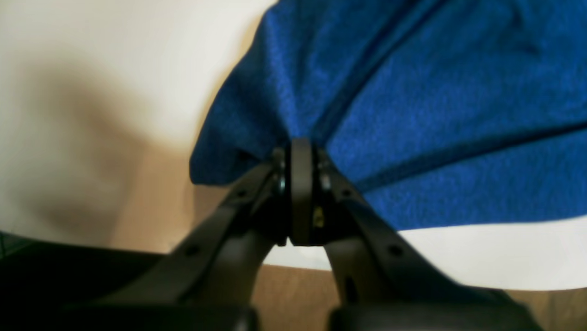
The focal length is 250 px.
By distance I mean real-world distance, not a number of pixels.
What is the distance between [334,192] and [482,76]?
4.65 inches

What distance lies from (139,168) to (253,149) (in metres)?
0.099

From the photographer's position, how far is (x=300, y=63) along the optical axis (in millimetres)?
133

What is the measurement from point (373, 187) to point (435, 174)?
0.121ft

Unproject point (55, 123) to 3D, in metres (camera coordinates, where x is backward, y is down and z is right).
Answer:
(-0.186, -0.031, -0.176)

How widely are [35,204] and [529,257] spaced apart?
37.7cm

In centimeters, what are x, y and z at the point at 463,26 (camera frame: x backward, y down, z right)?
(-13.1, -7.3, 9.0)

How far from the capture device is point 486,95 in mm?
137

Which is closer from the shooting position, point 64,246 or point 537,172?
point 537,172

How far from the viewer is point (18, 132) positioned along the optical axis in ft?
0.631

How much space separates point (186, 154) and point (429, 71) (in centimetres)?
15.9

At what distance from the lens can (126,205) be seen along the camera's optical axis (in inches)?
7.38

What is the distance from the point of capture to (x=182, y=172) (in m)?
0.177

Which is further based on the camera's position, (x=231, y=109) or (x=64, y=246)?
(x=64, y=246)

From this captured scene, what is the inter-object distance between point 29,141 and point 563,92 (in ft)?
1.162

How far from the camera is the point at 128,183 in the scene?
184mm

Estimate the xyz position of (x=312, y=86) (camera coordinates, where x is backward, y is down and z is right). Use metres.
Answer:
(-0.135, -0.042, 0.010)

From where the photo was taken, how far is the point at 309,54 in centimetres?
13.2

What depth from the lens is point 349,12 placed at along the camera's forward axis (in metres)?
0.130

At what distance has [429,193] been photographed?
147 mm

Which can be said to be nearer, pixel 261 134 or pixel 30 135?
pixel 261 134
